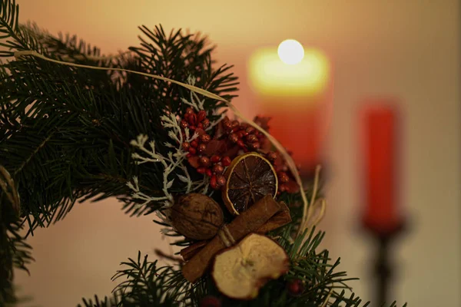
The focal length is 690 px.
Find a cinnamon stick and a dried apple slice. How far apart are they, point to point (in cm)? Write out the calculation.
Cinnamon stick: at (262, 229), depth ~ 43.6 cm
Dried apple slice: at (249, 266), depth ~ 40.7 cm
Gap across the image ~ 2.1 cm
Depth gap = 43.6 - 40.7 = 2.9 cm
Distance = sqrt(gap across the image**2 + depth gap**2) = sqrt(2.1**2 + 2.9**2) = 3.6 cm
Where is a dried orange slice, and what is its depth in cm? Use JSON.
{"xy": [248, 182], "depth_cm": 43.8}
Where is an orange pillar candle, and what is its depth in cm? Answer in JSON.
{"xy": [381, 167], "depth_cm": 91.1}
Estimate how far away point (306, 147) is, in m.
0.81
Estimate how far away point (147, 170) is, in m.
0.46
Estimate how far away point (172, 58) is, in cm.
49.4
